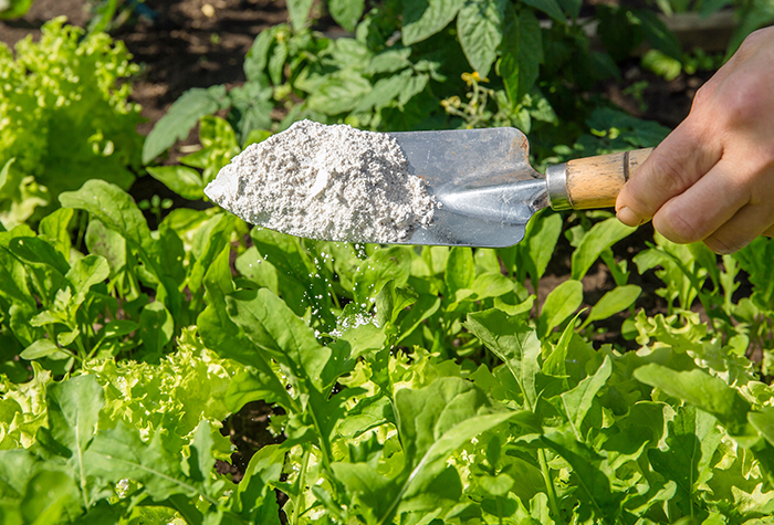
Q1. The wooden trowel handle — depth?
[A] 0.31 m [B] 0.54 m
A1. B

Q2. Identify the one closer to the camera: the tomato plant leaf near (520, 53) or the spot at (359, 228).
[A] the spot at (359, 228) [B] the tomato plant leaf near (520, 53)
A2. A

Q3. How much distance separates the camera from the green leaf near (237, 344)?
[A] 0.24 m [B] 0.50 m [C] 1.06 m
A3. B

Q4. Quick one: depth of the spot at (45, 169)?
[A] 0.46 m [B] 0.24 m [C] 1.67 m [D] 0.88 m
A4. D

